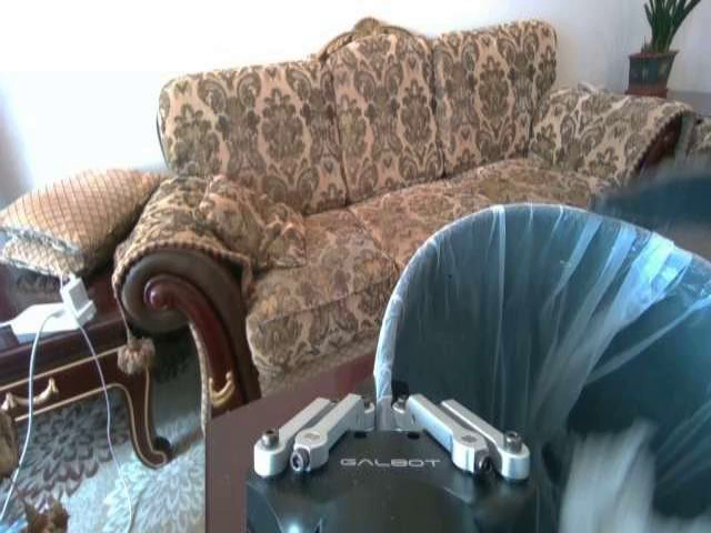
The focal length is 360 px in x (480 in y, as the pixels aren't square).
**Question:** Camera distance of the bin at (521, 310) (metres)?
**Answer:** 0.258 m

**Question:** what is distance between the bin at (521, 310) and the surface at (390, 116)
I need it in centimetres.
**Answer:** 165.5 cm

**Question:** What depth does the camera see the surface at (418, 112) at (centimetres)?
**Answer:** 184.8 cm

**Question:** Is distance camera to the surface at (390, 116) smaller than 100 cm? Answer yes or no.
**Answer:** no

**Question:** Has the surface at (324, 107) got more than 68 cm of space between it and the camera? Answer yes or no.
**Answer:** yes

